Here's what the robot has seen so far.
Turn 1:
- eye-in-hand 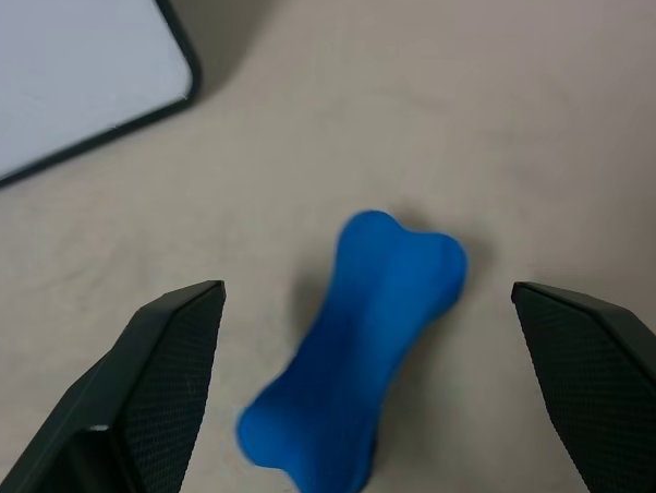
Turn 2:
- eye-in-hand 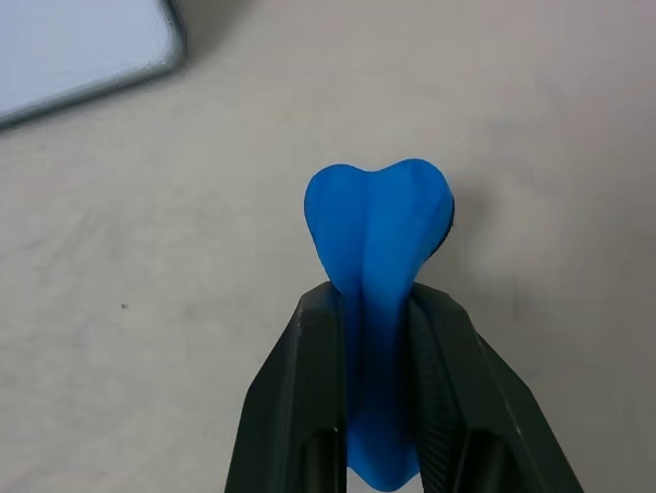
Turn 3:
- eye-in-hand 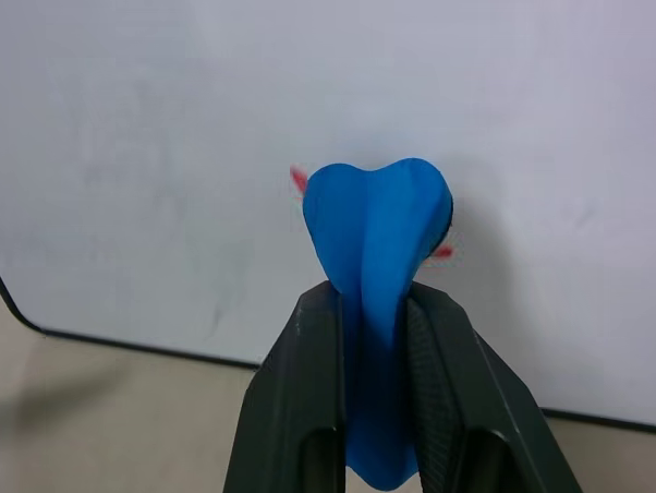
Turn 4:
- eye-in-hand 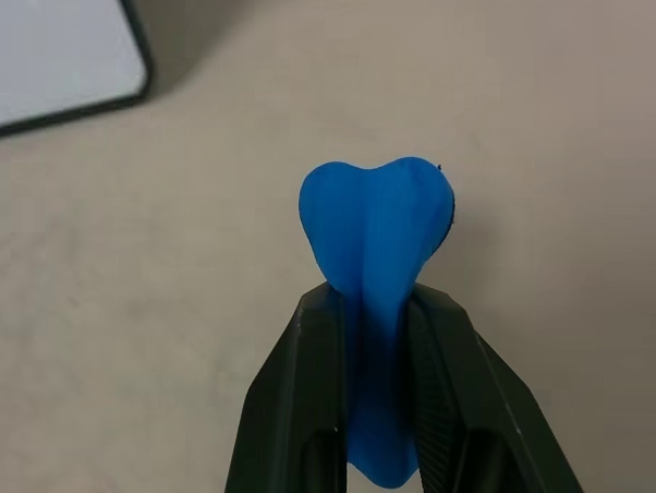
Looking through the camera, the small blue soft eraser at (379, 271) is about 85 millimeters away.
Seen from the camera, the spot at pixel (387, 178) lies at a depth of 90 millimeters.
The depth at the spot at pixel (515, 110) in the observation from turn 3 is 101 millimeters.
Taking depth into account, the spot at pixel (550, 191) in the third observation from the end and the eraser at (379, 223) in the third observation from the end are 65 millimeters apart.
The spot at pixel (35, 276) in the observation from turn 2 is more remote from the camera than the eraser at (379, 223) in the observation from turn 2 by 37 millimeters.
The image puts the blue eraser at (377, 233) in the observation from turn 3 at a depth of 92 millimeters.
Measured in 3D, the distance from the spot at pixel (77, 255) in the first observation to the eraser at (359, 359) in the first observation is 104 millimeters.
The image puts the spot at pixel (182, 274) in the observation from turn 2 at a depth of 128 millimeters.
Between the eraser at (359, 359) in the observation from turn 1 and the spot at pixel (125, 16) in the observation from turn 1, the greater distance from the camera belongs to the spot at pixel (125, 16) in the observation from turn 1.
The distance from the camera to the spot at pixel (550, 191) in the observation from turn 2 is 126 millimeters.
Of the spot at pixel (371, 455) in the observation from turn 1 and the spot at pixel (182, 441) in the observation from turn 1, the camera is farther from the spot at pixel (371, 455) in the observation from turn 1.
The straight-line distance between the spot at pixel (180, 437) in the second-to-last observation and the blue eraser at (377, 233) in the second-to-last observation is 119 millimeters.
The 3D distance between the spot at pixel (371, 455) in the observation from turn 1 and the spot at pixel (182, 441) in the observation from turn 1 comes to 49 millimeters.
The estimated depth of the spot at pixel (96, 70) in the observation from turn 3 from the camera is 116 millimeters.
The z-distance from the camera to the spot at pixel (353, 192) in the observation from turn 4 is 90 millimeters.
